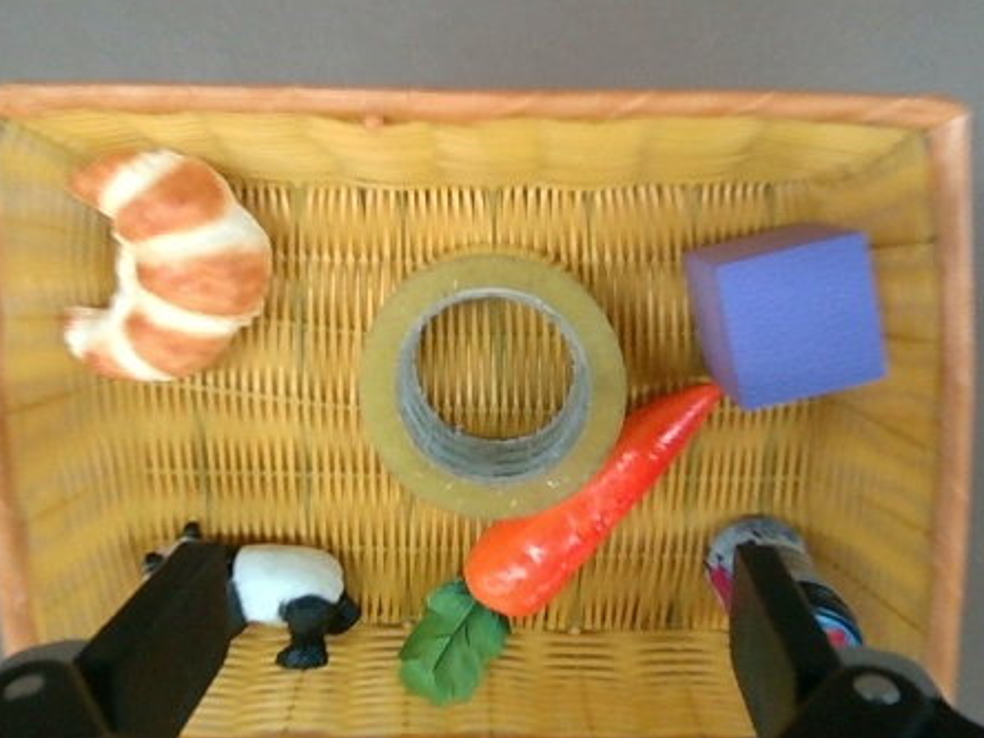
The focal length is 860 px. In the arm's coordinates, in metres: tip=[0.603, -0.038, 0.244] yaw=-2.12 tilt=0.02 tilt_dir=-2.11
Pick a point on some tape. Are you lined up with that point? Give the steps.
Tape: pixel (468, 473)
Going straight down, the gripper lands at: (499, 359)
Gap right in the image: about -0.013 m
Gap up in the image: about -0.040 m
Image right, in the arm's axes = (cos(yaw), sin(yaw)) = (cos(-2.12), sin(-2.12)) = (-0.522, -0.853)
Image up, in the arm's axes = (-sin(yaw), cos(yaw)) = (0.853, -0.522)
Move = gap right * image right + gap up * image up = -0.013 * (-0.522, -0.853) + (-0.040) * (0.853, -0.522) = (-0.027, 0.032) m
New position = tip + move = (0.603, -0.038) + (-0.027, 0.032) = (0.576, -0.006) m
Distance to move = sqrt((-0.027)^2 + 0.032^2) = 0.042 m
Lined up (within 0.02 m)? 0.042 >= 0.02, so no
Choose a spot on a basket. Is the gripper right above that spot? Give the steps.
Basket: pixel (371, 182)
Going straight down, the gripper lands at: (499, 359)
Gap right in the image: about -0.056 m
Gap up in the image: about 0.083 m
Image right, in the arm's axes = (cos(yaw), sin(yaw)) = (cos(-2.12), sin(-2.12)) = (-0.522, -0.853)
Image up, in the arm's axes = (-sin(yaw), cos(yaw)) = (0.853, -0.522)
Move = gap right * image right + gap up * image up = -0.056 * (-0.522, -0.853) + 0.083 * (0.853, -0.522) = (0.100, 0.004) m
New position = tip + move = (0.603, -0.038) + (0.100, 0.004) = (0.703, -0.034) m
Distance to move = sqrt(0.100^2 + 0.004^2) = 0.100 m
Lined up (within 0.02 m)? 0.100 >= 0.02, so no
